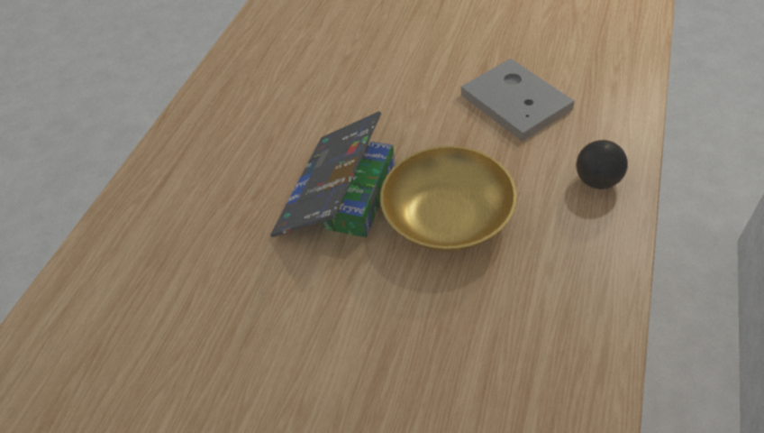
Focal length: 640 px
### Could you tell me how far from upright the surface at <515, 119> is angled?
89°

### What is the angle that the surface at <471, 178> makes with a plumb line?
54°

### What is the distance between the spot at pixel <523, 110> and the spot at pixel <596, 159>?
0.14 m

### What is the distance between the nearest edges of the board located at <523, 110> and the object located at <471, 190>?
0.08 m

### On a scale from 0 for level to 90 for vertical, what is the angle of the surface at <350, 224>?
90°

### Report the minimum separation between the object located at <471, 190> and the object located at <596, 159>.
0.08 m

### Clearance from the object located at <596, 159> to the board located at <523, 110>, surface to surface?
0.08 m

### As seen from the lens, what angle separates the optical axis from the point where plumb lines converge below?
39°

